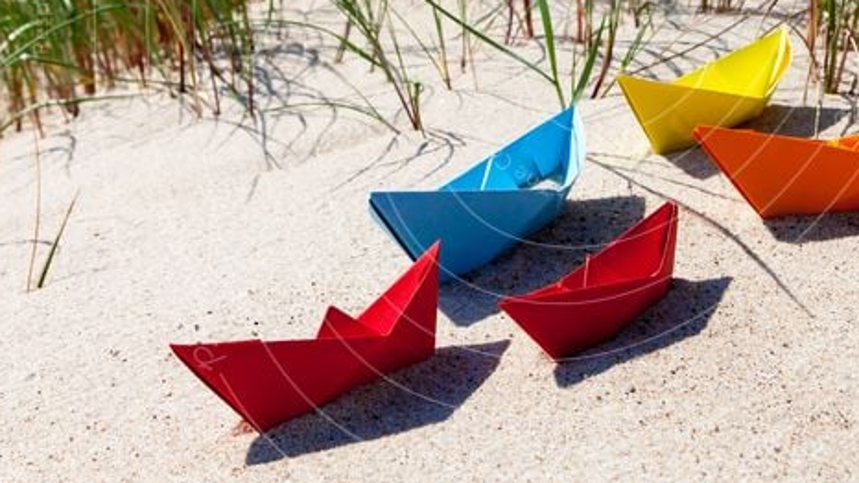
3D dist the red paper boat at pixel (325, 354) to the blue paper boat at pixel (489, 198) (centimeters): 15.6
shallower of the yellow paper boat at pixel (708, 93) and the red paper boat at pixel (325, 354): red paper boat
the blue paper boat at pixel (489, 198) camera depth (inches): 41.9
